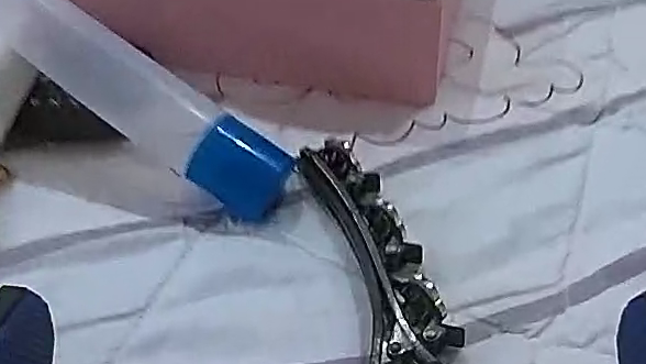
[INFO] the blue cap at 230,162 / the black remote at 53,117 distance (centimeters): 8.2
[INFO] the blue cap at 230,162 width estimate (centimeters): 3.0
